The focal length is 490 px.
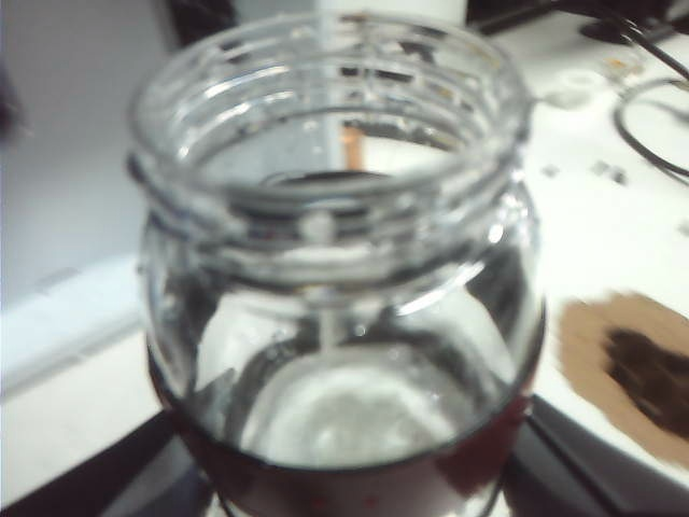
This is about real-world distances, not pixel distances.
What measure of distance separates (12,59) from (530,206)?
0.319 meters

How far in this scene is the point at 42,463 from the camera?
246mm

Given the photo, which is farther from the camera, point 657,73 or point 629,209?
point 657,73

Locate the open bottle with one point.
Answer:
(333, 269)

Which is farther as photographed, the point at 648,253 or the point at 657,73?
the point at 657,73

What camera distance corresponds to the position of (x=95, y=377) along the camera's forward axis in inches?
11.01

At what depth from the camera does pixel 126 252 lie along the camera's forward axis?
11.69 inches

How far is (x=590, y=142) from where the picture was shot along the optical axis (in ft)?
1.386

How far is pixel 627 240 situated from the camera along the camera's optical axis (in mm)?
328

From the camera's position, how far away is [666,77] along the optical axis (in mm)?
512

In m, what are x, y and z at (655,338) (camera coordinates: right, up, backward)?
(0.165, -0.043, -0.268)

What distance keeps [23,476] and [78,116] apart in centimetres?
17.9

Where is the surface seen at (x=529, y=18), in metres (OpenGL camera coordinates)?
(0.236, 0.324, -0.660)

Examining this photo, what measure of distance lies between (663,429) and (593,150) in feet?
0.844

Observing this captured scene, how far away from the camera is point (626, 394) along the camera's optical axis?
9.65 inches

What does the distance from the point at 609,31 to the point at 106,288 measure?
0.640m

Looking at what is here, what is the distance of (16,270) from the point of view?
0.855 feet

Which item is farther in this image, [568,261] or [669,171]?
[669,171]
